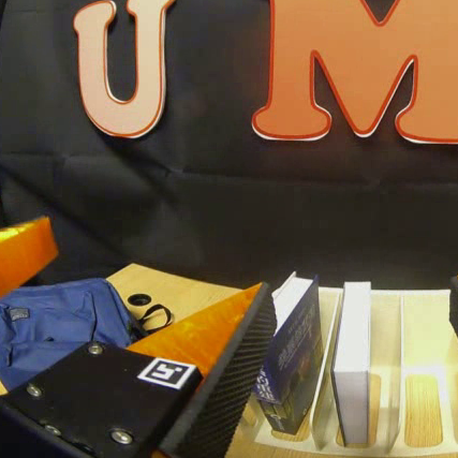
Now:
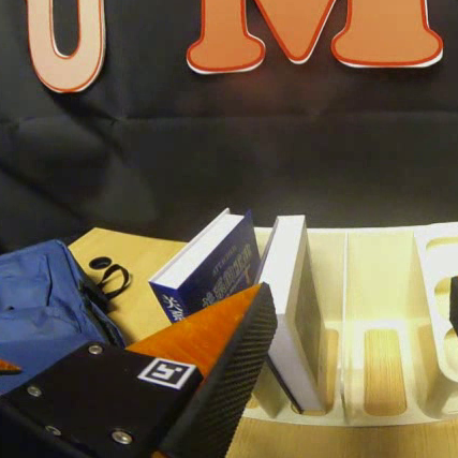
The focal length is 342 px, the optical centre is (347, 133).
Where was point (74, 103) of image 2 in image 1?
[126, 148]
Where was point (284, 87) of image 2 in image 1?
[346, 155]
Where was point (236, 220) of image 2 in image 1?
[305, 284]
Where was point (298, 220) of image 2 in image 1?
[365, 285]
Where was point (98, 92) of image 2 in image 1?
[153, 141]
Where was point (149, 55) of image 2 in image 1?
[211, 112]
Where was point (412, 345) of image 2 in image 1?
[450, 388]
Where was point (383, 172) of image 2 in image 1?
[433, 236]
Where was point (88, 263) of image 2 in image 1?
[128, 299]
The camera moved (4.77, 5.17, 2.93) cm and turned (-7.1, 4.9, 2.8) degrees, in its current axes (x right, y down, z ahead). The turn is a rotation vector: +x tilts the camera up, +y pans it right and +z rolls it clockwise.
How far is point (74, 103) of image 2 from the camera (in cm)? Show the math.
Match in image 1: (126, 148)
Lens distortion: too large to triangulate
Estimated depth ≈ 49.3 cm
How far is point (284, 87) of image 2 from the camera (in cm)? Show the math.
Match in image 1: (346, 155)
Lens distortion: too large to triangulate
Estimated depth ≈ 48.3 cm
